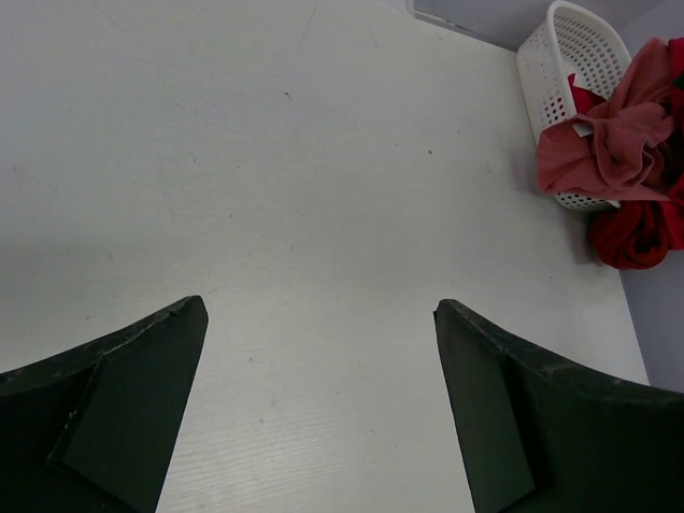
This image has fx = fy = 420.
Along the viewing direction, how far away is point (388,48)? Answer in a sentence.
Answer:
Along the camera's viewing axis, point (388,48) is 57.8 cm out.
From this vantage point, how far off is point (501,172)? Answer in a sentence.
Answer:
Point (501,172) sits 63.5 cm from the camera.
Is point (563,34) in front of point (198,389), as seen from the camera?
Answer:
no
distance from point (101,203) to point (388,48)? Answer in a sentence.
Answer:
The direct distance between point (101,203) and point (388,48) works out to 42.3 cm.
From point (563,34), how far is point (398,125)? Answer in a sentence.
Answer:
The 3D distance between point (563,34) and point (398,125) comes to 43.9 cm.
